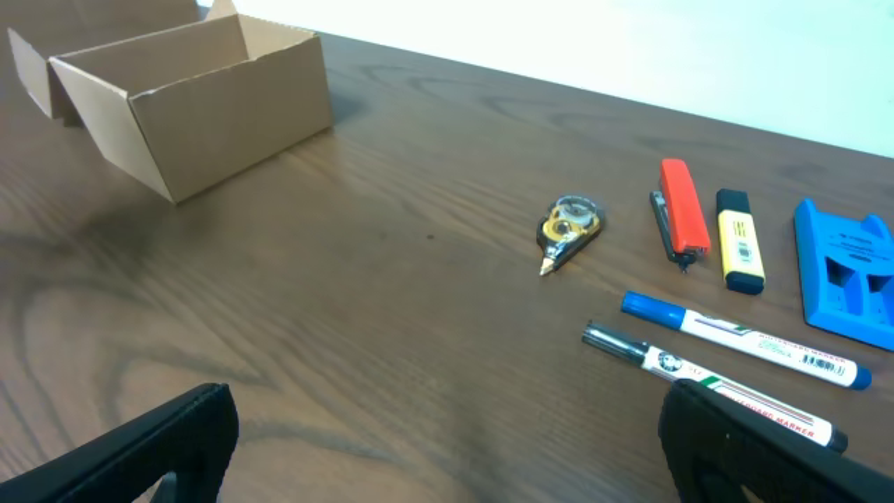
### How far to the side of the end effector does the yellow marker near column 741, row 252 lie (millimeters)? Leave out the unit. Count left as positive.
-221

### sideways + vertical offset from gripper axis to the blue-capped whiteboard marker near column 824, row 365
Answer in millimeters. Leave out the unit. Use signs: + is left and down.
[-224, 101]

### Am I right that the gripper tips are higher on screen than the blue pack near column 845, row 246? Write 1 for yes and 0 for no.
0

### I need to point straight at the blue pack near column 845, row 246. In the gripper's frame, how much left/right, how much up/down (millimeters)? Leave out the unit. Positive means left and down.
[-288, 61]

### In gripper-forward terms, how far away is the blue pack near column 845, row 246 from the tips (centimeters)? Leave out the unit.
22.4

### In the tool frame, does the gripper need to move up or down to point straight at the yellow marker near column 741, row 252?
down

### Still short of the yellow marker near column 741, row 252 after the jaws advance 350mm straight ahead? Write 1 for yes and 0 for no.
0

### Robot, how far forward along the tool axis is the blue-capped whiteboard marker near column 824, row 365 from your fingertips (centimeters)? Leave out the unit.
14.2

